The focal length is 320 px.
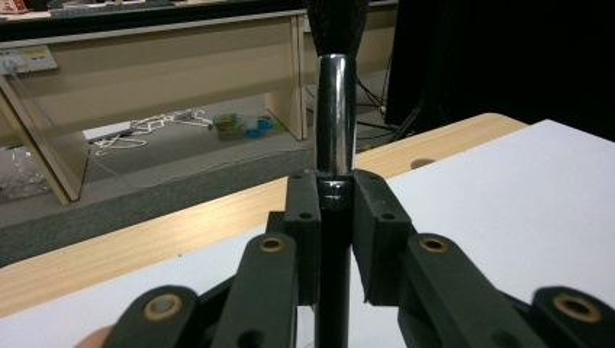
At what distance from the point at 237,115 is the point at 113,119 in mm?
779

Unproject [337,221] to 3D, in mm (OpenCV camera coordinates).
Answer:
(9, 14, 96)

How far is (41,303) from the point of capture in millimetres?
275

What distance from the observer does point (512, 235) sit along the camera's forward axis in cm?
31.9

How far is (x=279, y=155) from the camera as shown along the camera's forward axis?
5.672 ft

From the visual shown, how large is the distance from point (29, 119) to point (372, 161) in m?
1.424

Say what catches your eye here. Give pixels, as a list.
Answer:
- brush (334,123)

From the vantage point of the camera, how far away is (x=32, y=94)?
119.4 cm

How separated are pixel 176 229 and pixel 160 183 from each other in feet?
4.330

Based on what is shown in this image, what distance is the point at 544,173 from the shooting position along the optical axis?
1.311 ft

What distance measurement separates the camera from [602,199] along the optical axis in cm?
35.6

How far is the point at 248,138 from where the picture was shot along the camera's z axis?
1.905 metres

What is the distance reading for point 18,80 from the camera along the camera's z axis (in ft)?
3.767

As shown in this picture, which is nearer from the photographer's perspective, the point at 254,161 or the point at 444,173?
the point at 444,173

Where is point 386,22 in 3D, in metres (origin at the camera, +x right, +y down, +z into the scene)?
(0.390, -0.751, 1.549)

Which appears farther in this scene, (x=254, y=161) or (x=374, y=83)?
(x=374, y=83)

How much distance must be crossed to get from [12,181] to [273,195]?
190.7 cm
